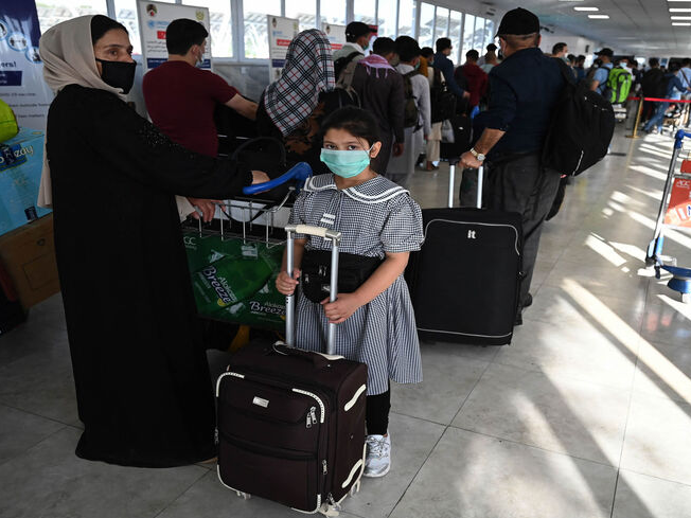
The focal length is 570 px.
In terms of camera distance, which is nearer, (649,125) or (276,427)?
(276,427)

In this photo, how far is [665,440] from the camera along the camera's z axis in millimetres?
2120

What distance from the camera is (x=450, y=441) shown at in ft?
6.99

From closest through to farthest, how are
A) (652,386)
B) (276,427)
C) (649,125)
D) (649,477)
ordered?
(276,427)
(649,477)
(652,386)
(649,125)

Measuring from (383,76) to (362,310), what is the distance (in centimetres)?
252

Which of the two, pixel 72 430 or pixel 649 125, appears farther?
pixel 649 125

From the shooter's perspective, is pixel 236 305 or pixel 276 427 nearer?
pixel 276 427

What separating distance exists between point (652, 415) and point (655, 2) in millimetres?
15091

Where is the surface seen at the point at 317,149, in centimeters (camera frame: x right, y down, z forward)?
(-15, -58, 304)

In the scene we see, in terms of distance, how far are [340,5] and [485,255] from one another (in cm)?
999

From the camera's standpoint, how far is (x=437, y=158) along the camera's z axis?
709cm

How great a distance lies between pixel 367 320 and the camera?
5.87ft

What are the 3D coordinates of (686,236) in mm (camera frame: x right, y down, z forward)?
(2838, -185, 4666)

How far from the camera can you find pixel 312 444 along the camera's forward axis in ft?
5.06

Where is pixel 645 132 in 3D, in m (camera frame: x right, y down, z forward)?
(6.22, -2.61, 11.63)

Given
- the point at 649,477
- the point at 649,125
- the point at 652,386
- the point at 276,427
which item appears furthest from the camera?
the point at 649,125

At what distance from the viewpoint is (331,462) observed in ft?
5.26

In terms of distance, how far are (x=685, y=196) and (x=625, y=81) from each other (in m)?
8.88

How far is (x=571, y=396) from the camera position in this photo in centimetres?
241

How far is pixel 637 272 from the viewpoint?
3.83m

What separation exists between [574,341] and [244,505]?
1874 mm

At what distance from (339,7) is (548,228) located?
316 inches

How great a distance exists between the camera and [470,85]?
8.69 meters
